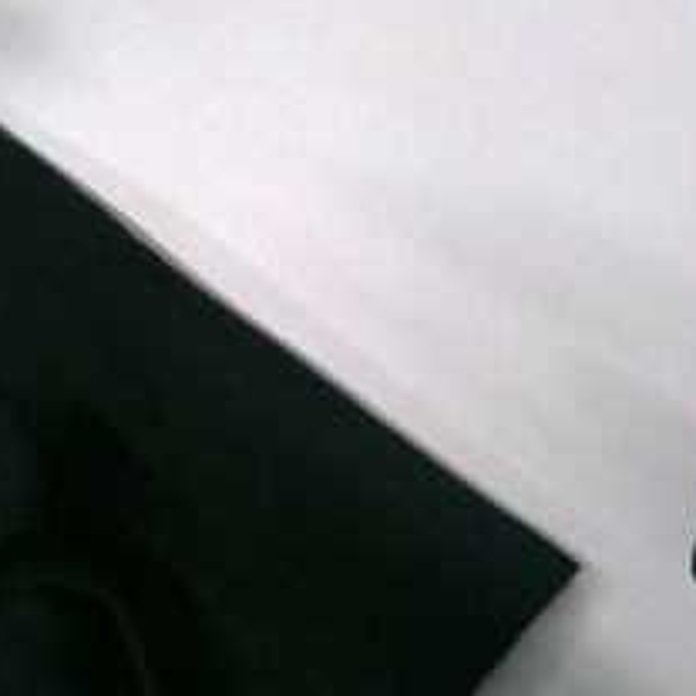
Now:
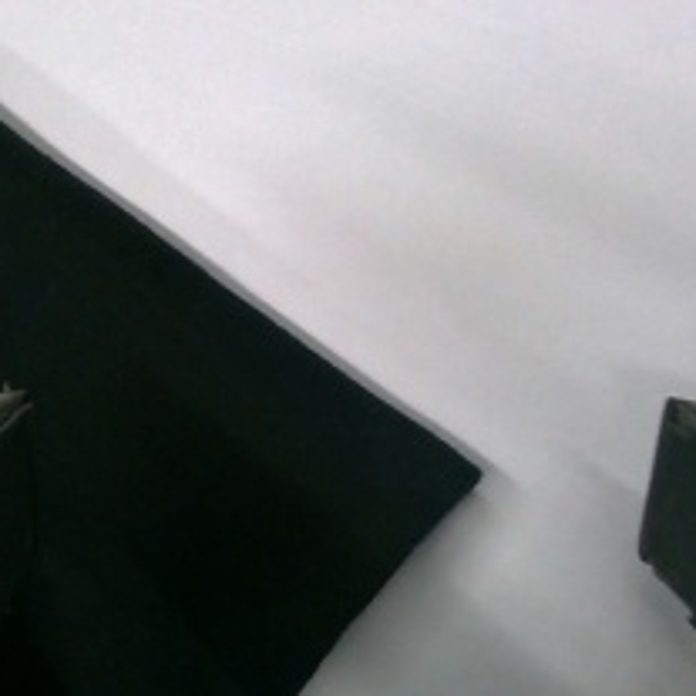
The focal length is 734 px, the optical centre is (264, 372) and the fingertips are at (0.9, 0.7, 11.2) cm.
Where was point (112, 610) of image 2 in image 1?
[291, 665]
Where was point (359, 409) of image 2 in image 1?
[479, 513]
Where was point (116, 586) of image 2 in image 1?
[293, 646]
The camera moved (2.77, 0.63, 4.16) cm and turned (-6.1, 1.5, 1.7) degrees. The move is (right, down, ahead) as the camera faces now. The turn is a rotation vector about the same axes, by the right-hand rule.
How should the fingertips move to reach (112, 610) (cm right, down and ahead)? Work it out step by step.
In image 1: (291, 665)
Lens distortion: small
With the camera's turn undone = (291, 665) rotated by (6.1, -1.5, -1.7) degrees = (278, 577)
Disparity in x = 278 − 112 = 166 px
Pixels from centre = 278 − 264 = 14 px
Depth = (focal length × move right − pixels from centre × move ahead) ÷ disparity = (734 × 2.77 − 14 × 4.16) ÷ 166 = (2033.18 − 58.24) ÷ 166 = 1974.94 ÷ 166 = 11.9 cm
Right of the camera = (x − centre x) × depth ÷ focal length = (112 − 264) × 11.9 ÷ 734 = -2.5 cm
Down from the camera = (y − centre y) × depth ÷ focal length = (610 − 372) × 11.9 ÷ 734 = 3.9 cm
From the fingertips = (right, down, depth) − fingertips = (-2.5, 3.9, 11.9) − (0.9, 0.7, 11.2) = (-3.4, 3.2, 0.7) cm
Between the fingers? no
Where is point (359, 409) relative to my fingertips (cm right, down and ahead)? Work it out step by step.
In image 1: (479, 513)
Lens distortion: small
With the camera's turn undone = (479, 513) rotated by (6.1, -1.5, -1.7) degrees = (458, 427)
Disparity in x = 458 − 359 = 99 px
Pixels from centre = 458 − 264 = 194 px
Depth = (focal length × move right − pixels from centre × move ahead) ÷ disparity = (734 × 2.77 − 194 × 4.16) ÷ 99 = (2033.18 − 807.04) ÷ 99 = 1226.14 ÷ 99 = 12.4 cm
Right of the camera = (x − centre x) × depth ÷ focal length = (359 − 264) × 12.4 ÷ 734 = 1.6 cm
Down from the camera = (y − centre y) × depth ÷ focal length = (409 − 372) × 12.4 ÷ 734 = 0.6 cm
From the fingertips = (right, down, depth) − fingertips = (1.6, 0.6, 12.4) − (0.9, 0.7, 11.2) = (0.7, -0.1, 1.2) cm
Between the fingers? maybe
